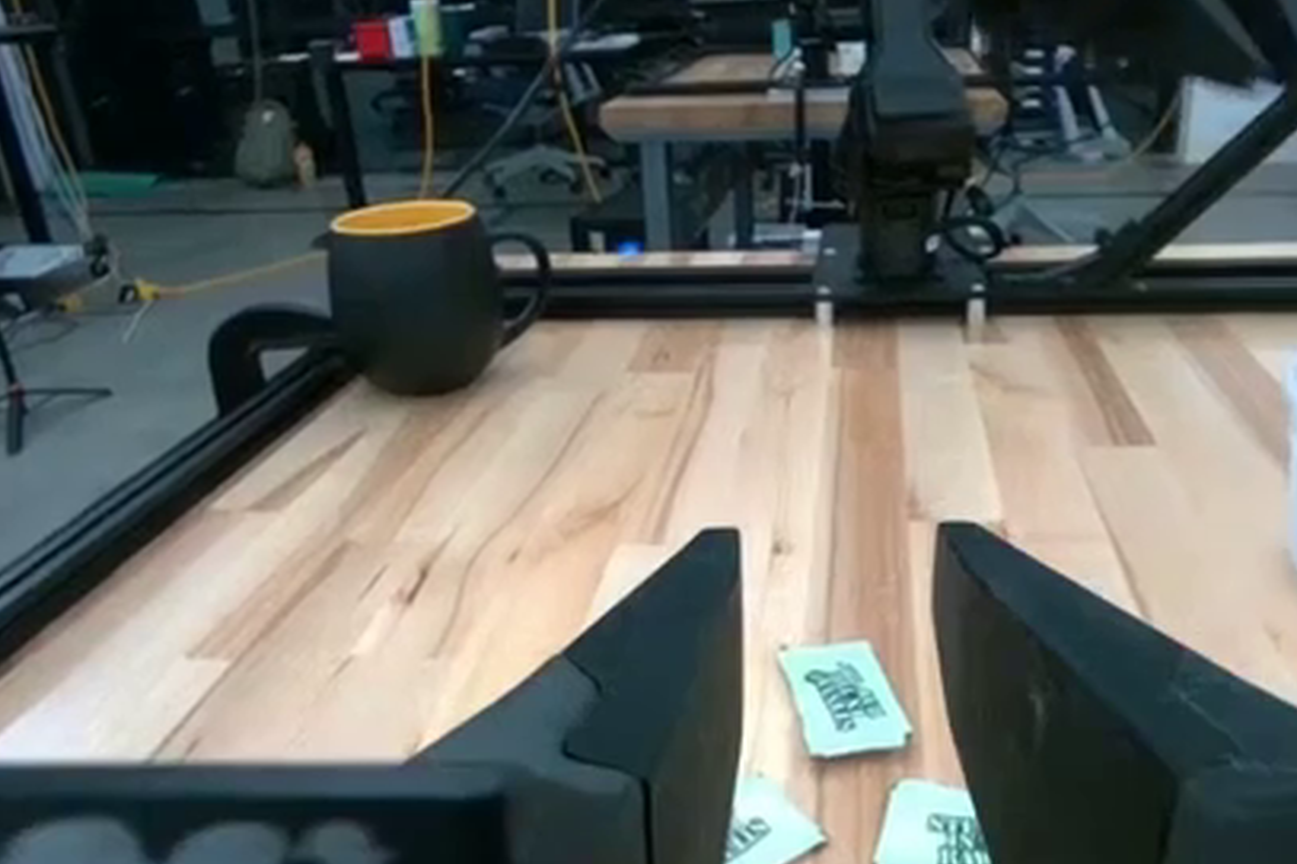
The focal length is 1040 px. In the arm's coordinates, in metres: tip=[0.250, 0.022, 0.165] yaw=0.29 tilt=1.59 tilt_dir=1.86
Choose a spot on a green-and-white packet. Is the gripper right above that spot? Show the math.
Green-and-white packet: at (855, 722)
Spot straight below the gripper: below the picture
Offset right in the picture: about 0.016 m
Offset up in the picture: about 0.197 m
Picture right, in the arm's axes = (cos(yaw), sin(yaw)) = (cos(0.29), sin(0.29)) = (0.958, 0.286)
Picture up, in the arm's axes = (-sin(yaw), cos(yaw)) = (-0.286, 0.958)
Move = offset right * picture right + offset up * picture up = 0.016 * (0.958, 0.286) + 0.197 * (-0.286, 0.958) = (-0.041, 0.193) m
Goal = tip + move = (0.250, 0.022) + (-0.041, 0.193) = (0.209, 0.215) m
Distance to move = sqrt((-0.041)^2 + 0.193^2) = 0.197 m
Lined up (within 0.02 m)? 0.197 >= 0.02, so no
